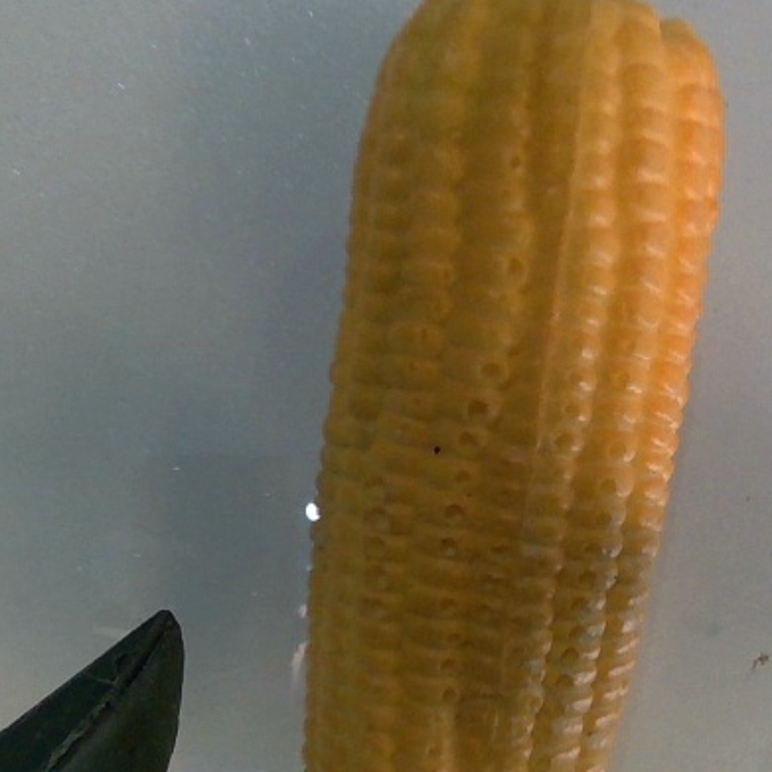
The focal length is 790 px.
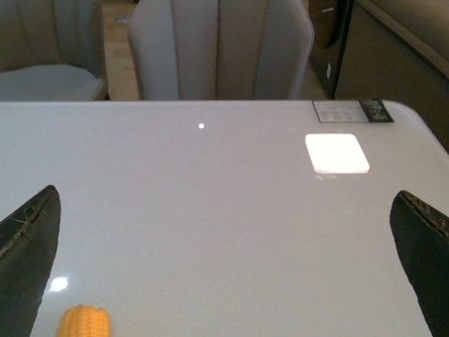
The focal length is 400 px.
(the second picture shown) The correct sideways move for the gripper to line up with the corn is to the left.
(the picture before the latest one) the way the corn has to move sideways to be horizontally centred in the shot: left.
